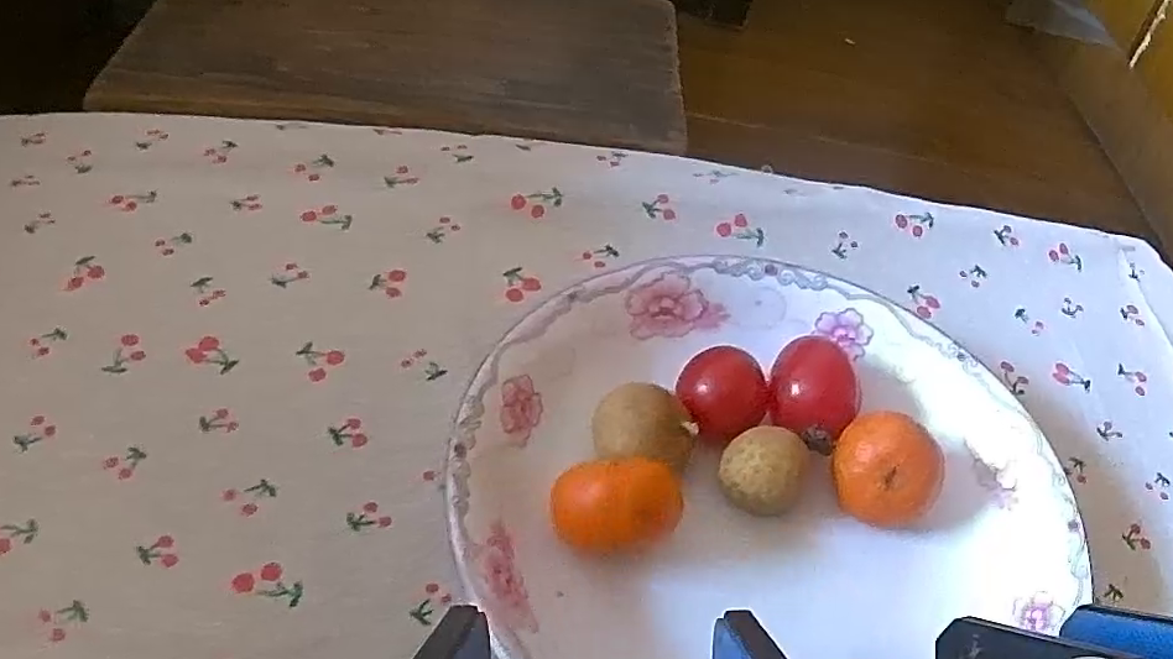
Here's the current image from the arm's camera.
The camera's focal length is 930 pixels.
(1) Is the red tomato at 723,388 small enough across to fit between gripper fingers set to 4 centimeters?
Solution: Yes.
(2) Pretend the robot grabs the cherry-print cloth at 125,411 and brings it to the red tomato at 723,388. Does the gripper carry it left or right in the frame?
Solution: Right.
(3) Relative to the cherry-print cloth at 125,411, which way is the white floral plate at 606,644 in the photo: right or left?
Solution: Right.
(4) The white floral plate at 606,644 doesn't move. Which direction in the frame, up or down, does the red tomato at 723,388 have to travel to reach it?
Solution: Down.
